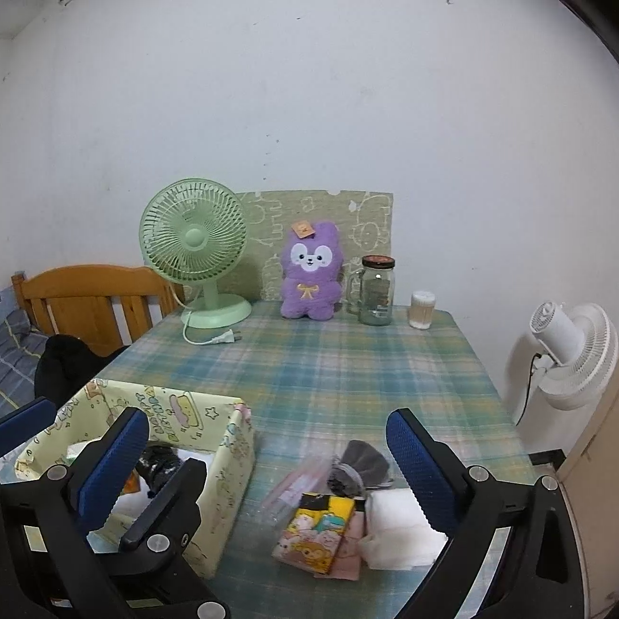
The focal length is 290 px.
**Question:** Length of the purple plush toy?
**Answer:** 18.7 cm

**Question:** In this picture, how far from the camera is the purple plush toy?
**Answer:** 61.8 cm

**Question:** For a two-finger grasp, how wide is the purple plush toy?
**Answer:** 12.4 cm

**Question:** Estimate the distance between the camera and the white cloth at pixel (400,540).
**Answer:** 17.6 cm

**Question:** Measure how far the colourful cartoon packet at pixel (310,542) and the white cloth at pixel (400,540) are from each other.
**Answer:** 7.6 cm

